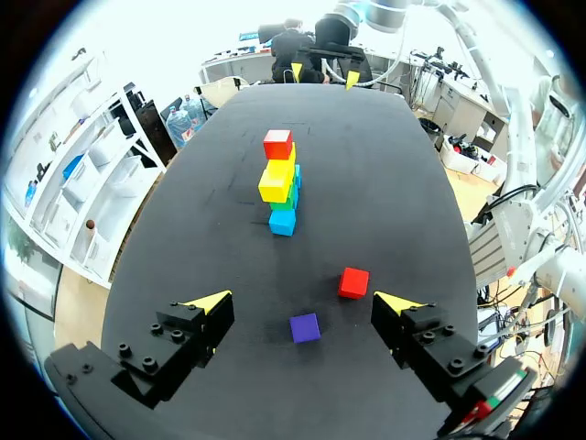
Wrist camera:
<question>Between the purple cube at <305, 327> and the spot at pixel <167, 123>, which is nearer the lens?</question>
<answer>the purple cube at <305, 327></answer>
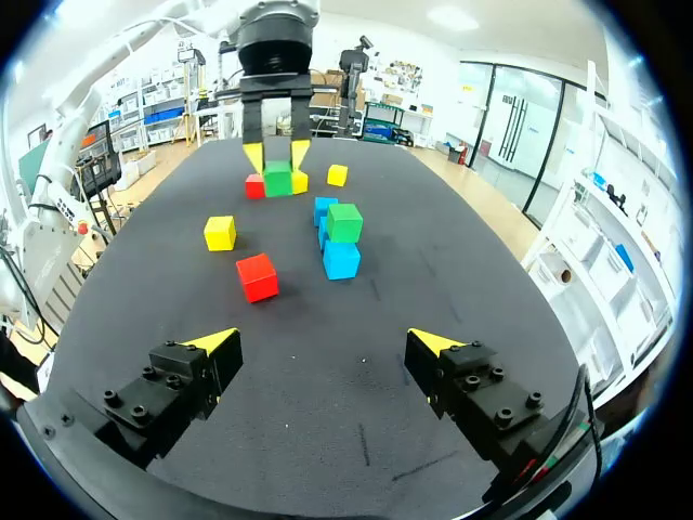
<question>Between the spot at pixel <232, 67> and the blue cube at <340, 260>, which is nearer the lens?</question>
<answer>the blue cube at <340, 260></answer>
